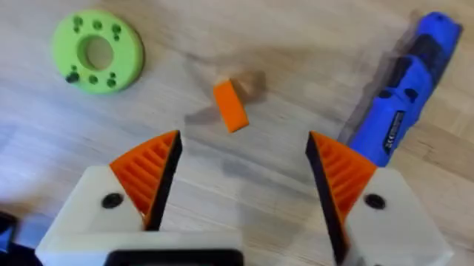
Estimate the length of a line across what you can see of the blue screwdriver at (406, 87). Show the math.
Physical size ≈ 4.5 cm
Opposite edges: (389, 77), (426, 99)
Apparent size = √((426 − 389)² + (99 − 77)²) = 43 px
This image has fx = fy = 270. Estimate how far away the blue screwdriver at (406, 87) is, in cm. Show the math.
Depth = focal length × physical size ÷ apparent size = 270 × 4.5 ÷ 43 = 28.3 cm
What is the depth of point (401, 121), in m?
0.294
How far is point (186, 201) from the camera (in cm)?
35.2
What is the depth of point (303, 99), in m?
0.326
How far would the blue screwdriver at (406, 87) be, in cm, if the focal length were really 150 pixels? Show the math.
Depth = focal length × physical size ÷ apparent size = 150 × 4.5 ÷ 43 = 15.7 cm
